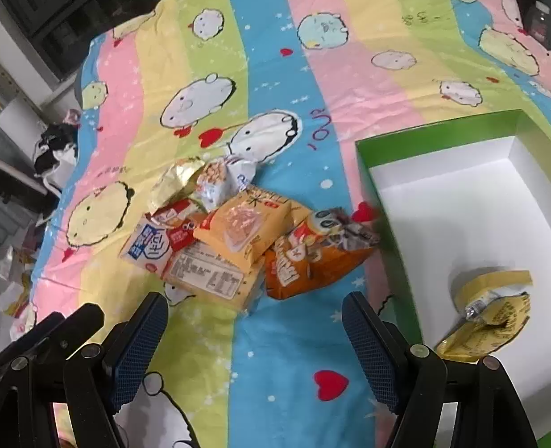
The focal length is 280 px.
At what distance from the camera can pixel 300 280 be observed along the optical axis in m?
0.200

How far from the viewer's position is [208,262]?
0.261 m

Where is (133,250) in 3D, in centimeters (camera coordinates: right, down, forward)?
(-17.4, 3.3, 30.5)

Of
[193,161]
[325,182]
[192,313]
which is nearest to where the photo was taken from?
[192,313]

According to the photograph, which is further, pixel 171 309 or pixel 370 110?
pixel 370 110

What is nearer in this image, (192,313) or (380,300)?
(380,300)

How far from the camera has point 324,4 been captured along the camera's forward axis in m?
0.435

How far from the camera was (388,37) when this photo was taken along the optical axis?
1.424 ft

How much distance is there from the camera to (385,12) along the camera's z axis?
41.4cm

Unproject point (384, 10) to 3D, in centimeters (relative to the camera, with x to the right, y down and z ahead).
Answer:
(23.9, -44.2, 41.2)

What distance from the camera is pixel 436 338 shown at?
0.174m

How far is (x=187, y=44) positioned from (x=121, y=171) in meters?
0.315

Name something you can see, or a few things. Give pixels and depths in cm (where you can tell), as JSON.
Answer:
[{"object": "orange bag", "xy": [312, 260], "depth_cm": 20.7}, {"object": "yellow packet", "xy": [486, 318]}, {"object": "green box", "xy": [437, 135], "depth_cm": 21.0}, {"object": "yellow-orange pack", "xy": [245, 225], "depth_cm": 24.4}]

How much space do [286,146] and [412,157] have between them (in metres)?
0.163

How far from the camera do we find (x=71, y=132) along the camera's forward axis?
543 millimetres

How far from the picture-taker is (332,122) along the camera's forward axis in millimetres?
338

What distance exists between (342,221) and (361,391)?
133 millimetres

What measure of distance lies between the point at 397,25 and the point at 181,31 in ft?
1.525
